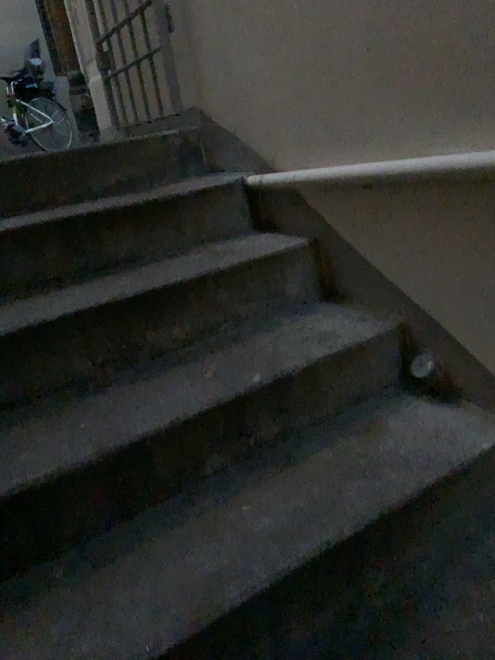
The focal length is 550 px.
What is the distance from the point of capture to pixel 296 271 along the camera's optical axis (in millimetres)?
1583

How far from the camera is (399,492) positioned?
3.48 feet

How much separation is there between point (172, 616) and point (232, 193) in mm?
1277

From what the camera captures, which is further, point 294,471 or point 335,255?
point 335,255

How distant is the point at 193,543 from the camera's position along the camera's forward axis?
3.27 feet

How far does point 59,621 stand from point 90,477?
24cm

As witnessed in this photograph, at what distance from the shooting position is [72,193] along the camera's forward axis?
1.82 meters

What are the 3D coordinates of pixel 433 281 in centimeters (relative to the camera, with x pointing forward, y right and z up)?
(127, 43, 10)

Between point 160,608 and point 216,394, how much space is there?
1.41 feet

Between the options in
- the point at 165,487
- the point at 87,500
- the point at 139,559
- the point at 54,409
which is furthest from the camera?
the point at 54,409

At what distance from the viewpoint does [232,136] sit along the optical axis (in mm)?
1862

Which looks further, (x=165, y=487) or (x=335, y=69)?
(x=335, y=69)

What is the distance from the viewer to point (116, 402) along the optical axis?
1.20m

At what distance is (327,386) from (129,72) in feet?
5.96

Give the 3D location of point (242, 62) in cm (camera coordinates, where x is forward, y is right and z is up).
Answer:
(166, -1, 79)

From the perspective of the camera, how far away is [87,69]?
2.84 meters

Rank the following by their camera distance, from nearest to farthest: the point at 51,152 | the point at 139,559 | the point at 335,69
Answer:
the point at 139,559 → the point at 335,69 → the point at 51,152

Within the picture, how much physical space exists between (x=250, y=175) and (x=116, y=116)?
4.12 feet

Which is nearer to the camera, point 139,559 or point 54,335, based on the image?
point 139,559

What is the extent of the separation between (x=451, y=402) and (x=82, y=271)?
1.05 m

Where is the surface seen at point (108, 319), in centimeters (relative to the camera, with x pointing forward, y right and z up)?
(132, -33, 1)

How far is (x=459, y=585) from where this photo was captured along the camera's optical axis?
3.47ft

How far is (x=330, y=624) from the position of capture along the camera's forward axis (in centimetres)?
100
